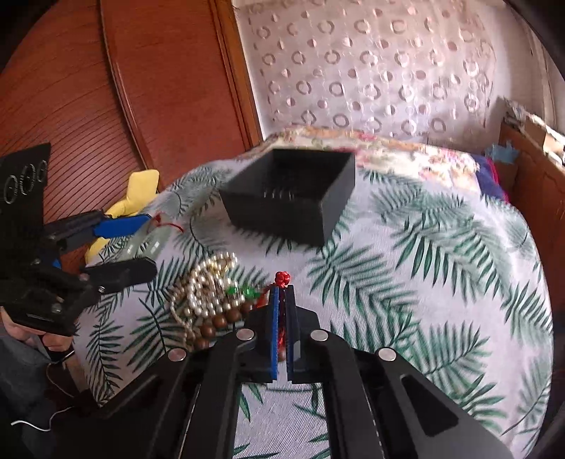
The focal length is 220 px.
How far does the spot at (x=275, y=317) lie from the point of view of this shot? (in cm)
Relative to the camera, the spot at (x=275, y=317) sits at a depth of 9.3 centimeters.

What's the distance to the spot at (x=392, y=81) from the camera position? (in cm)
As far as I can tell, the spot at (x=392, y=81) is 132.3 centimeters from the camera.

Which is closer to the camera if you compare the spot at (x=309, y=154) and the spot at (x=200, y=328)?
Comparing the spot at (x=309, y=154) and the spot at (x=200, y=328), the smaller distance from the camera belongs to the spot at (x=200, y=328).

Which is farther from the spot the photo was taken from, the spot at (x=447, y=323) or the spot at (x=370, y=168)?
Seen from the camera, of the spot at (x=447, y=323) and the spot at (x=370, y=168) the further one is the spot at (x=370, y=168).

